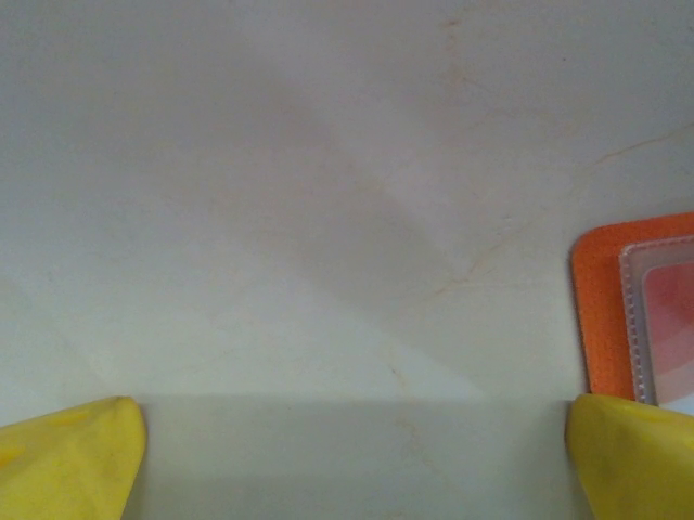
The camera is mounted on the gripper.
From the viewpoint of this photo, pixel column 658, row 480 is seven centimetres away.
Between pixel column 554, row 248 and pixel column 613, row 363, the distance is three centimetres.
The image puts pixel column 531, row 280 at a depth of nine centimetres.
